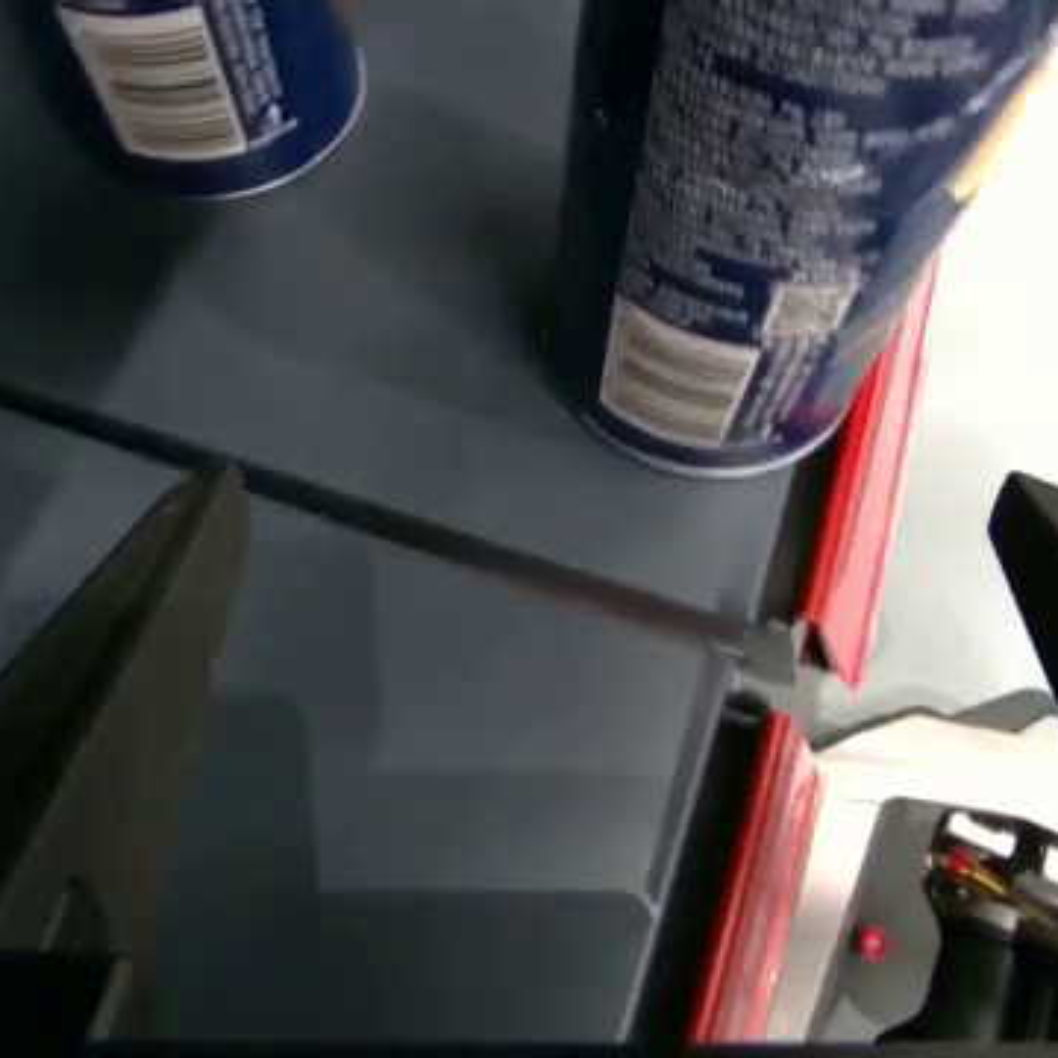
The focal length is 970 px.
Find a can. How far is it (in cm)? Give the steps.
Position in the image: (213, 101)
Endpoints: (63, 98), (362, 98)
Span in pixels = 362 − 63 = 299 px
Physical span ≈ 6.2 cm
Depth = focal length × physical span ÷ span in pixels = 970 × 6.2 ÷ 299 = 20.1 cm
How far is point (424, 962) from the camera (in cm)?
16.1
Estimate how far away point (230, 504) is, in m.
0.120
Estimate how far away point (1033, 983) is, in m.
0.868
